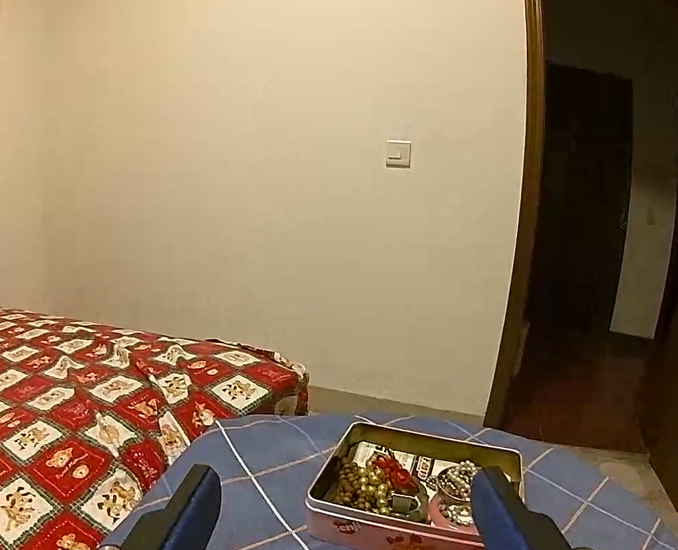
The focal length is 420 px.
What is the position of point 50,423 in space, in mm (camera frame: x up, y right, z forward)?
(-182, -398, 455)

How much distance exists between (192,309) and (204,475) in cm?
178.9

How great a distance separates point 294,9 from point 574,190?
2222 mm

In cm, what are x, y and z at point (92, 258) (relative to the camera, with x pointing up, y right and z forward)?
(13.5, -124.2, 189.9)

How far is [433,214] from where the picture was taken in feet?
4.746

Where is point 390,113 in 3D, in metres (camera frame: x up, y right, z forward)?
(0.581, 0.178, 1.427)

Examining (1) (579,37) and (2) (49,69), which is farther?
(1) (579,37)

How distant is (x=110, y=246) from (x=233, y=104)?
905 mm

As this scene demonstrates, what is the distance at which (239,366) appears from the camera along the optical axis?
71.2cm

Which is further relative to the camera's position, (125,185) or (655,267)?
(655,267)

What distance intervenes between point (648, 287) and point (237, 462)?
3.287 m

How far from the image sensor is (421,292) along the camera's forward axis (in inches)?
59.24

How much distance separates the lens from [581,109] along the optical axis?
8.283 feet

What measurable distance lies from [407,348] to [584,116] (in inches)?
90.75

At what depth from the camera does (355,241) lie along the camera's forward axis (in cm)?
153.7

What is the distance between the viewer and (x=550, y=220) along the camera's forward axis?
2742mm

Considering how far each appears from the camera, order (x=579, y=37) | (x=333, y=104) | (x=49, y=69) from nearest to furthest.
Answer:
(x=333, y=104)
(x=49, y=69)
(x=579, y=37)

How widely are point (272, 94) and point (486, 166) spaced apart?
0.829 meters

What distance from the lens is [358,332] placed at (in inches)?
62.86

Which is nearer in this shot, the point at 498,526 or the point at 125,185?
the point at 498,526

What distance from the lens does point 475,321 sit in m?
1.471

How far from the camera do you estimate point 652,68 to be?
227.4 cm

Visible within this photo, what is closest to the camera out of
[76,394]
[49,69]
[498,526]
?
[498,526]
